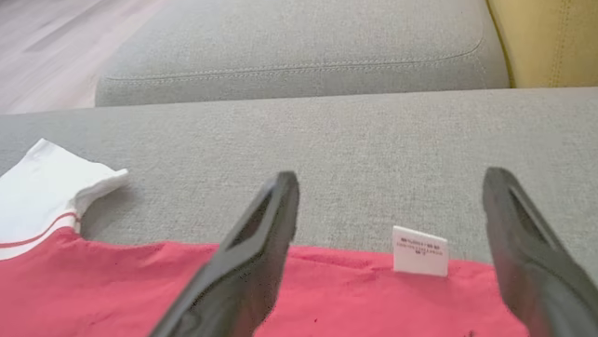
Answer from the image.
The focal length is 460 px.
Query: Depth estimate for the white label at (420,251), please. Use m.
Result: Depth: 0.219 meters.
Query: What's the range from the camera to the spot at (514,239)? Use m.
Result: It's 0.082 meters away.
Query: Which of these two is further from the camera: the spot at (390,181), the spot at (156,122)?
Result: It's the spot at (156,122).
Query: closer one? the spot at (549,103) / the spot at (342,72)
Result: The spot at (549,103) is closest.
